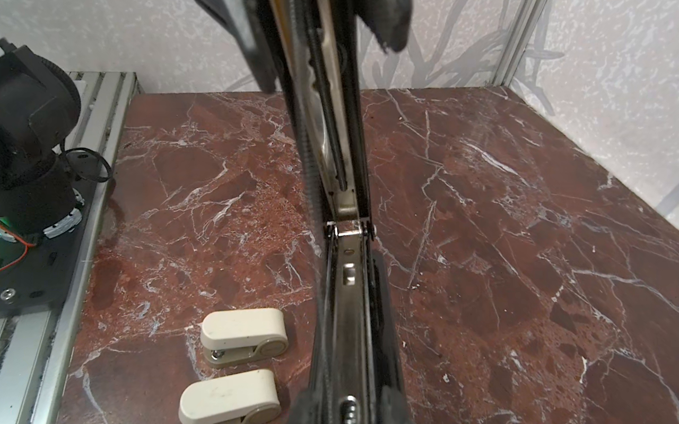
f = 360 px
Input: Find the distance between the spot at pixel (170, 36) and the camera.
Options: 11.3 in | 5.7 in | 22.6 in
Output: 22.6 in
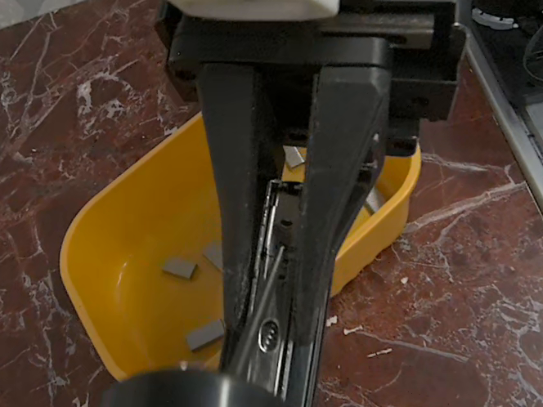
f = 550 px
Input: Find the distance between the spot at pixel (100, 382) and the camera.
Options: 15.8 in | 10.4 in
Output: 15.8 in
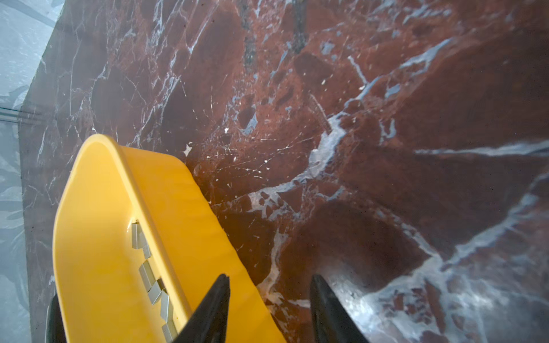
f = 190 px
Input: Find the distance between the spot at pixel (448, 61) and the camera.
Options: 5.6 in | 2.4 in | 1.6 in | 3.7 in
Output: 3.7 in
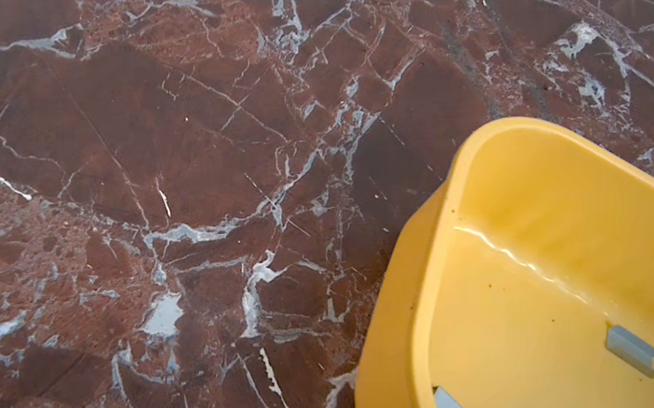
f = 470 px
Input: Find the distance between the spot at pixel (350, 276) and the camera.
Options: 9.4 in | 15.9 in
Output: 9.4 in
